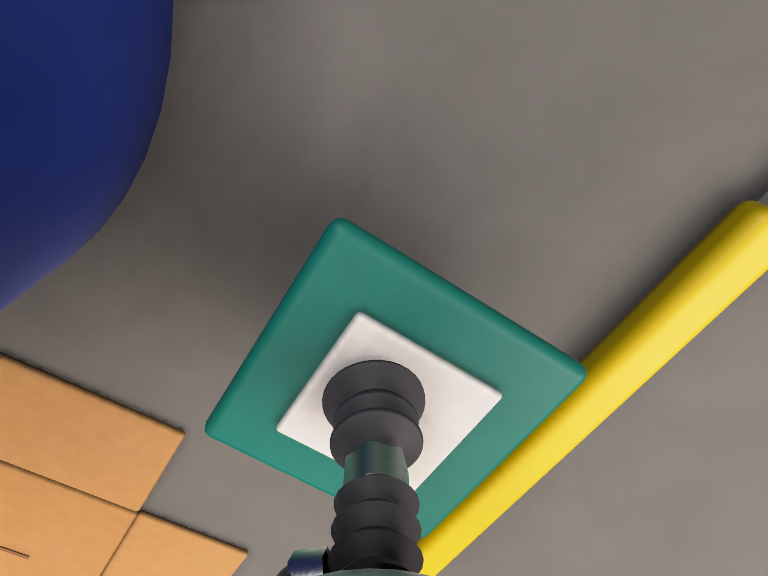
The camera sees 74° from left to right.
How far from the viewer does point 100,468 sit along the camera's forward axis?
0.199 meters

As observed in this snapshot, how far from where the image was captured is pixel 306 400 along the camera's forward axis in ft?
0.399

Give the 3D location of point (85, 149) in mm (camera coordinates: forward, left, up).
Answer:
(107, 62, 29)

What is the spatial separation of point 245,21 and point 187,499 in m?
0.180

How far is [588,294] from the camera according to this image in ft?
0.549

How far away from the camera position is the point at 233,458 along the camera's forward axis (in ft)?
0.658

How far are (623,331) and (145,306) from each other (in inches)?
6.12

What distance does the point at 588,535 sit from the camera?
22.2 centimetres

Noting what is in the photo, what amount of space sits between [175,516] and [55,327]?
9.6cm

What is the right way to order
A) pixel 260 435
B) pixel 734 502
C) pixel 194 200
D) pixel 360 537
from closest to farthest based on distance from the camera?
pixel 360 537 → pixel 260 435 → pixel 194 200 → pixel 734 502

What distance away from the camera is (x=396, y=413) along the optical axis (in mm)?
105

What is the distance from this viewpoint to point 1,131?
0.078m

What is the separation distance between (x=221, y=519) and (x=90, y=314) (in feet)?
0.342

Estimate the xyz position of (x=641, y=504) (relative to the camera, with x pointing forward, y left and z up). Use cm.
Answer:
(21.3, -10.7, -9.0)

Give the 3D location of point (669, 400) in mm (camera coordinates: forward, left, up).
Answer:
(188, -104, -41)

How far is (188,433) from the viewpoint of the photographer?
0.195m

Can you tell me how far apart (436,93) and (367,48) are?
22 mm

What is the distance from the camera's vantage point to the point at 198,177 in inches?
5.87

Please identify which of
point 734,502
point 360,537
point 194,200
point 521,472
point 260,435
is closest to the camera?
point 360,537

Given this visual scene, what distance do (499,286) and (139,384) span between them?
0.131 metres

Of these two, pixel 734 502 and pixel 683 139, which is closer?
pixel 683 139

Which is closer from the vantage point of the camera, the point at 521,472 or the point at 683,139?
the point at 683,139
